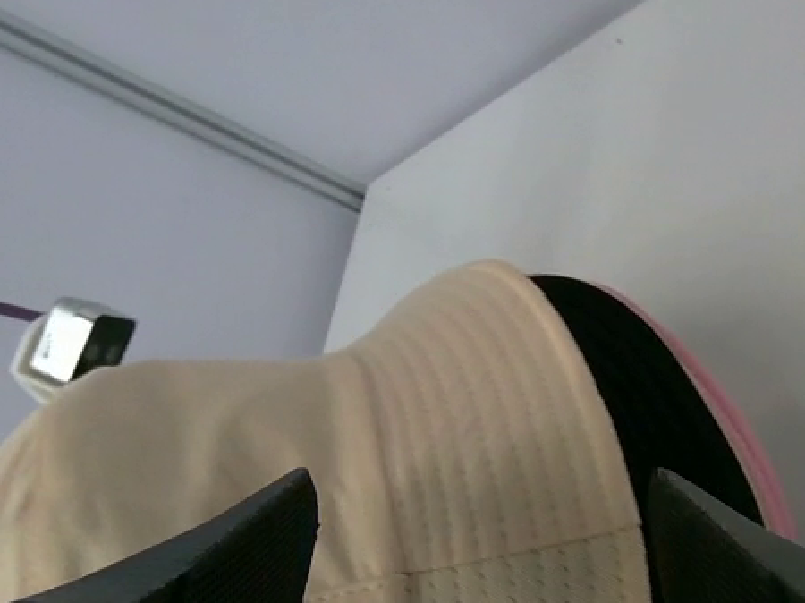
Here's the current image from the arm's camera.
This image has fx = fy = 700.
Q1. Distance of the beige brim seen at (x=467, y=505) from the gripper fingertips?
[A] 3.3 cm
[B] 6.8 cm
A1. A

